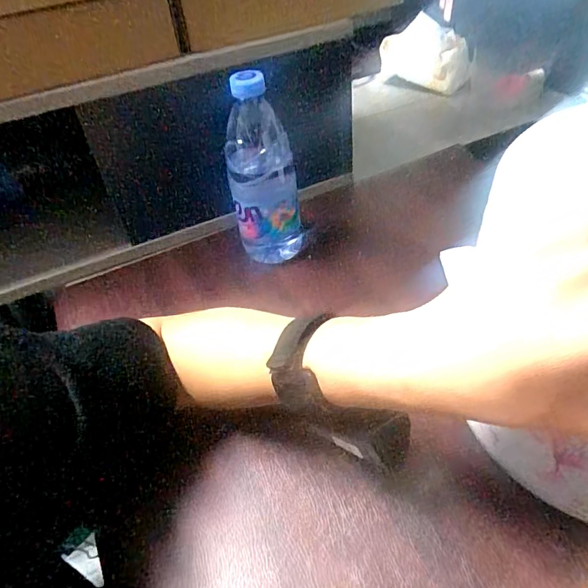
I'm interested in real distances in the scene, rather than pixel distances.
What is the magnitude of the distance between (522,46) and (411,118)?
212mm

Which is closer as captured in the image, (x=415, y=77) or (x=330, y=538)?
(x=330, y=538)

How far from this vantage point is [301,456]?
0.357 m

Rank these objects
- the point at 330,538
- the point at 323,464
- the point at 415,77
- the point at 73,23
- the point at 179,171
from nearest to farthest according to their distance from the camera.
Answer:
the point at 330,538 → the point at 323,464 → the point at 73,23 → the point at 179,171 → the point at 415,77

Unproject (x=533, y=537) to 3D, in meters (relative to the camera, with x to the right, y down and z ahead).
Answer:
(0.156, 0.159, 0.299)

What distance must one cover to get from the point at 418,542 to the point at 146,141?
43.5 centimetres

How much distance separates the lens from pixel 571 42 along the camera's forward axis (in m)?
0.740

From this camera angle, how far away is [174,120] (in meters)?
0.459

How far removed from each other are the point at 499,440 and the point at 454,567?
0.087 metres

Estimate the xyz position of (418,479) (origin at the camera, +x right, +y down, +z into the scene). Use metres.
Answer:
(0.090, 0.135, 0.335)

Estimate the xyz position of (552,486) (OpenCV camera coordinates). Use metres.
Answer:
(0.156, 0.117, 0.278)

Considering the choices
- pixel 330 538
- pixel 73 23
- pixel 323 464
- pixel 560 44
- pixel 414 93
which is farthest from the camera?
pixel 414 93

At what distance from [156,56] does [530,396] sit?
0.430 meters

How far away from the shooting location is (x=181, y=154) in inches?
19.67

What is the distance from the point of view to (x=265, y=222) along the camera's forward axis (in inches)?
18.99

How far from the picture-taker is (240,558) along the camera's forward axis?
0.311 meters

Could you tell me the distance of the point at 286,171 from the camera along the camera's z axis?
49.0 cm

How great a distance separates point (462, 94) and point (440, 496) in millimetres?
773

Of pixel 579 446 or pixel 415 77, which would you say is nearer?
pixel 579 446

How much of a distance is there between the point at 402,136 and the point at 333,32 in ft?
1.336

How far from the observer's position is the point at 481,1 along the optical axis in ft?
2.714

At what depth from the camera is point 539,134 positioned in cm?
27.9

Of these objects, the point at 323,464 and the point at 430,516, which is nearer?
the point at 430,516
